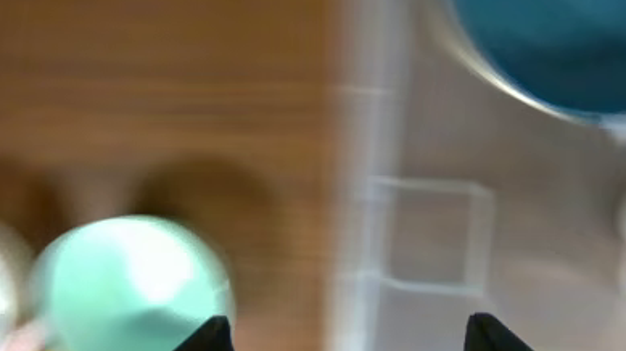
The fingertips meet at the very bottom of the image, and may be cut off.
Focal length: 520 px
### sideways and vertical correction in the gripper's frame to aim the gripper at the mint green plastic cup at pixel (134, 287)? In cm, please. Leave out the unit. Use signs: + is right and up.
-16.2, -18.1

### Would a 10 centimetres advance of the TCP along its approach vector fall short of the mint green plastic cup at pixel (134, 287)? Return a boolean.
true

